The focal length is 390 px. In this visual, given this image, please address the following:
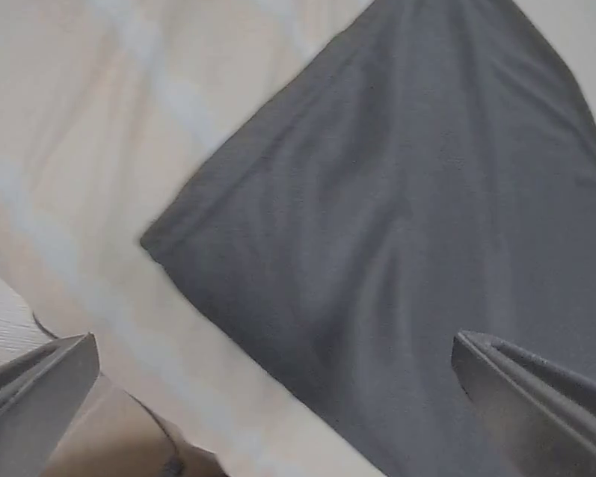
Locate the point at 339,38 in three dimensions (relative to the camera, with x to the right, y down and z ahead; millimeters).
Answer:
(22, -100, 179)

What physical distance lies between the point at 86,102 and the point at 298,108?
85 mm

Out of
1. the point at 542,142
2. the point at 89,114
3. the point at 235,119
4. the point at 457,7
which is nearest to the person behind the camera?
the point at 89,114

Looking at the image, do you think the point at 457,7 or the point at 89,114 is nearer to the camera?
the point at 89,114

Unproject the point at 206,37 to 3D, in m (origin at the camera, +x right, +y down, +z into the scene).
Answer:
(-0.038, -0.083, 0.145)

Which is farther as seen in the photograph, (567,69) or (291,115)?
(567,69)

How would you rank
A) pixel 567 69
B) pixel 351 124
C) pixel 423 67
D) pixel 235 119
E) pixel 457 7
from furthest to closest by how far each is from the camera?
pixel 567 69
pixel 457 7
pixel 423 67
pixel 351 124
pixel 235 119

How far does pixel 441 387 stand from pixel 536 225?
150 millimetres

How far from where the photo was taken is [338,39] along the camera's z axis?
17.9cm

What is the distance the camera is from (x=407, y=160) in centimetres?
19.2

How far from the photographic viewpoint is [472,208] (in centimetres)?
21.8

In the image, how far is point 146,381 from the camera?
145 millimetres

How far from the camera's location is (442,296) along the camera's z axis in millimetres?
194

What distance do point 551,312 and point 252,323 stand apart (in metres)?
0.234

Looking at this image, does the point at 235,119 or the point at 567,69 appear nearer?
the point at 235,119

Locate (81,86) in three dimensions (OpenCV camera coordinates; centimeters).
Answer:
(-7.7, -5.2, 11.8)

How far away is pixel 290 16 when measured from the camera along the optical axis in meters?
0.171

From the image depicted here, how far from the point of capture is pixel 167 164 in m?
0.133

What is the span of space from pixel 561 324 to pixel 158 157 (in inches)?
11.85

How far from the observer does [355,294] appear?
6.46 inches

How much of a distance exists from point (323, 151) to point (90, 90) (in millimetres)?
97

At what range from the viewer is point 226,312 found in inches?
5.40
